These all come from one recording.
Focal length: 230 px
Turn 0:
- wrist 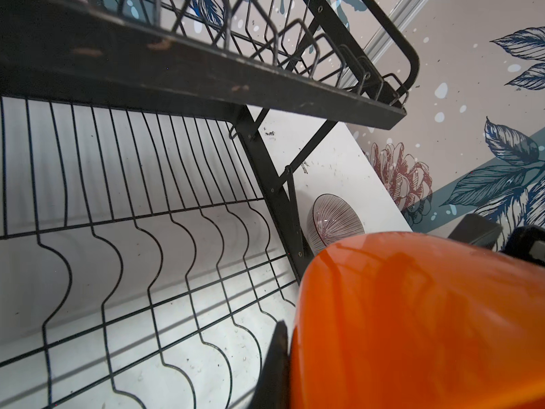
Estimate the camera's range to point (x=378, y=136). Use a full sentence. The distance from the camera to point (x=378, y=136) is 70.8 centimetres.
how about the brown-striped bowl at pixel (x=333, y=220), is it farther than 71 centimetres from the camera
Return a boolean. False
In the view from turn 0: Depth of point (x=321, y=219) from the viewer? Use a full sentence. The z-distance from the camera to point (x=321, y=219) is 41.6 centimetres.
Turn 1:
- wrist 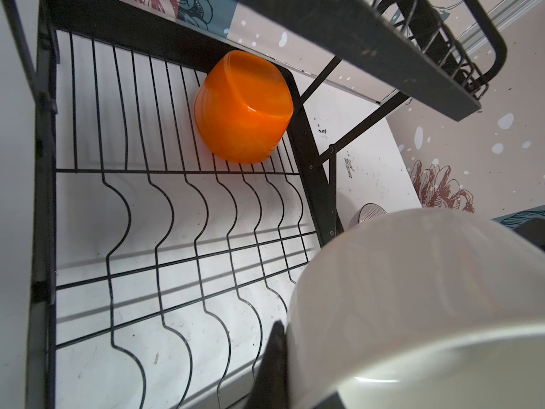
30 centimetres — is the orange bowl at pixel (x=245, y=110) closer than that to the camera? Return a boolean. True
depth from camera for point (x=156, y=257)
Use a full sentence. The range from the camera to point (x=156, y=257) is 23.2 centimetres.
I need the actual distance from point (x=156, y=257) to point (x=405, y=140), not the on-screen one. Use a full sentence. The 3D distance between point (x=156, y=257) and point (x=405, y=140) comes to 77.5 centimetres.
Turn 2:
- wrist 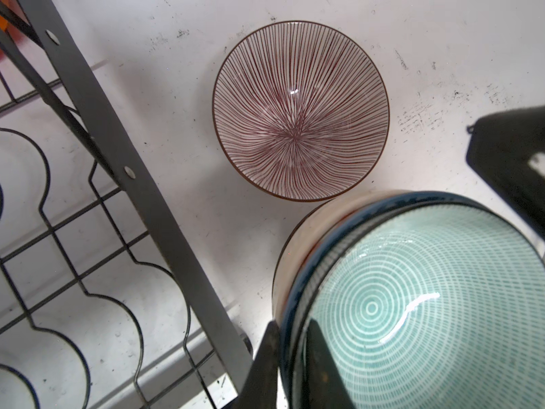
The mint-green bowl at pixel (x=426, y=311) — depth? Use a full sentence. The z-distance from the camera to the mint-green bowl at pixel (x=426, y=311) is 11.8 centimetres.
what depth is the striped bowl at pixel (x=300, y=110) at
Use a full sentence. The range from the camera to the striped bowl at pixel (x=300, y=110) is 19.0 centimetres.
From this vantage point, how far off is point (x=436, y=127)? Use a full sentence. Point (x=436, y=127) has a depth from the camera of 20.5 centimetres.
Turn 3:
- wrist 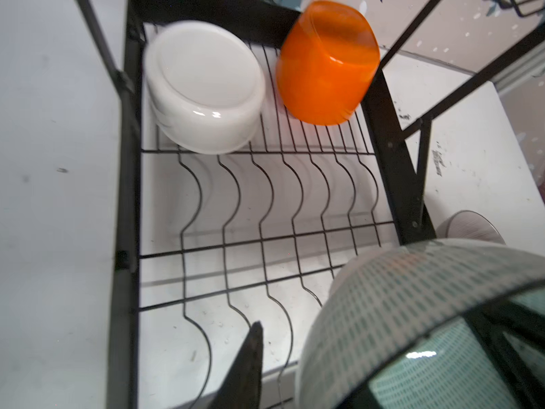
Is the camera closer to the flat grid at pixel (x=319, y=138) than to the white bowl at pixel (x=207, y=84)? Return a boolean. False
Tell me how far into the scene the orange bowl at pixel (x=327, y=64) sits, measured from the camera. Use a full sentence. From the viewpoint of this photo, the orange bowl at pixel (x=327, y=64) is 22.1 centimetres away.
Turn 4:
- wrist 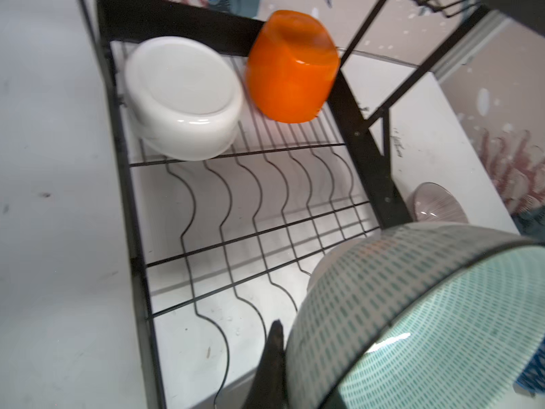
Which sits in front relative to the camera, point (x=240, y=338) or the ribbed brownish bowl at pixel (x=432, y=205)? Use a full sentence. Between point (x=240, y=338) and the ribbed brownish bowl at pixel (x=432, y=205), the lens is nearest to point (x=240, y=338).
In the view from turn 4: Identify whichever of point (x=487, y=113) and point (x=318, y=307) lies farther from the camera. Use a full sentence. Out of point (x=487, y=113) and point (x=318, y=307), the one further from the camera is point (x=487, y=113).
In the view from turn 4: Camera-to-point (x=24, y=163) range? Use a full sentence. The estimated depth of point (x=24, y=163) from the camera is 22.0 centimetres.
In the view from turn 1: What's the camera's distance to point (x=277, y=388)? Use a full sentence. The camera is separated from point (x=277, y=388) by 6.5 centimetres.
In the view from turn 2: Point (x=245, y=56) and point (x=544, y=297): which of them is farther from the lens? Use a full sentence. Ranking point (x=245, y=56) and point (x=544, y=297) by depth, the farther comes out as point (x=245, y=56).
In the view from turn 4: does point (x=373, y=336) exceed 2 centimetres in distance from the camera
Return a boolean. True
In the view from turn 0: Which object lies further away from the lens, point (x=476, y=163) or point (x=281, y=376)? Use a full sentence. Given point (x=476, y=163) and point (x=281, y=376), the farther one from the lens is point (x=476, y=163).
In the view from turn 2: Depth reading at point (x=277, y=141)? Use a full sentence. The camera's distance to point (x=277, y=141) comes out to 18.8 centimetres.
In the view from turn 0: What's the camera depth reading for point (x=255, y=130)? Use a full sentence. Point (x=255, y=130) sits 36.0 centimetres from the camera.
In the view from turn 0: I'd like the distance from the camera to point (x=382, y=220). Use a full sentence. Point (x=382, y=220) lies at roughly 55.1 centimetres from the camera.
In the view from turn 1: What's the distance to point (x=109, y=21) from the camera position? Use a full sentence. Looking through the camera, point (x=109, y=21) is about 24.8 centimetres away.
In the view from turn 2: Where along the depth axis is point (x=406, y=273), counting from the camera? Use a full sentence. Along the camera's viewing axis, point (x=406, y=273) is 11.6 centimetres out.
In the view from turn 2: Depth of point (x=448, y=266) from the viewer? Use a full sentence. The camera is separated from point (x=448, y=266) by 10.8 centimetres.
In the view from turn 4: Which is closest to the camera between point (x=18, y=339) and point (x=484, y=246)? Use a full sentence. Comparing point (x=18, y=339) and point (x=484, y=246), the smaller distance from the camera belongs to point (x=484, y=246).
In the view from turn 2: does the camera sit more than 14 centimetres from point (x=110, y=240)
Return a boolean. True
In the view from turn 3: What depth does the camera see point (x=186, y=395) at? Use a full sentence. The z-distance from the camera to point (x=186, y=395) is 19.6 centimetres.
